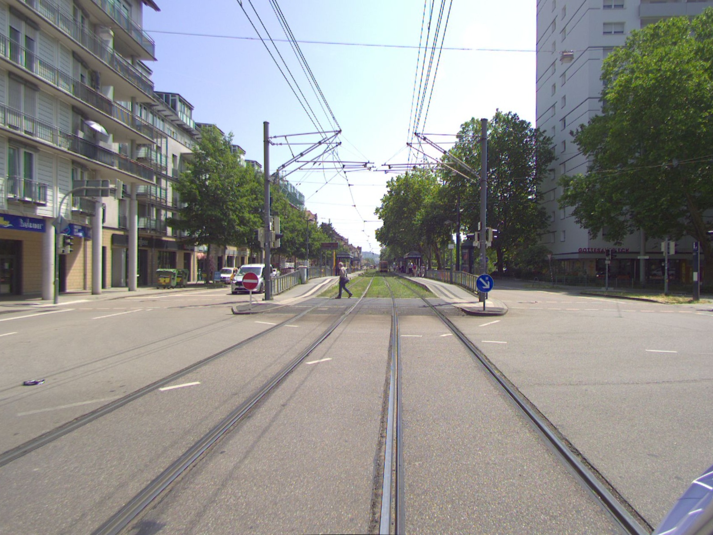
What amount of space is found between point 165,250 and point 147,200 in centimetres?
596

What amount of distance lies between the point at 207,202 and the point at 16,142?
18666mm

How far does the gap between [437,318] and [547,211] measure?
167 feet

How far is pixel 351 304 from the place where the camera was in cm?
1758

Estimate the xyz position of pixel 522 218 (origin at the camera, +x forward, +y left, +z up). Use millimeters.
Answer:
(58115, -21662, 6215)

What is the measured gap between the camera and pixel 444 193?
2507 inches

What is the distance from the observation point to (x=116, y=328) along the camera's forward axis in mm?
11172

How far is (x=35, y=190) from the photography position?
66.4 ft

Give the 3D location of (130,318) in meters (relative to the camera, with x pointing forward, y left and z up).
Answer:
(13.49, 6.92, -1.50)

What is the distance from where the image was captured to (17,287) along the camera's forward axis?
24.5 m

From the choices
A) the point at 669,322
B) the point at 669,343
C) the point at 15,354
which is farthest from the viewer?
the point at 669,322

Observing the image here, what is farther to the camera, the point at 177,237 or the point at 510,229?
the point at 510,229

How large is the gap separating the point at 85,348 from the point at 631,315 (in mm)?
14775

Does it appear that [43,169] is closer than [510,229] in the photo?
Yes

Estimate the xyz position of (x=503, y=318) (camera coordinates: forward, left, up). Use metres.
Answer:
(12.88, -4.26, -1.42)

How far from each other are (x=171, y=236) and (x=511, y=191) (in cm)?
4120

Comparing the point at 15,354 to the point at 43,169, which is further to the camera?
the point at 43,169

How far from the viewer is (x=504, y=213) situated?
189ft

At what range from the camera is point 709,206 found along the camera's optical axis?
42.1m

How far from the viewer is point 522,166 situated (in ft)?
183

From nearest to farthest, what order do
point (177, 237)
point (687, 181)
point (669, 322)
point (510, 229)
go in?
point (669, 322) → point (687, 181) → point (177, 237) → point (510, 229)

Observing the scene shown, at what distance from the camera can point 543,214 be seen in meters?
57.3

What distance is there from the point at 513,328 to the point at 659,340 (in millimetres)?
2869
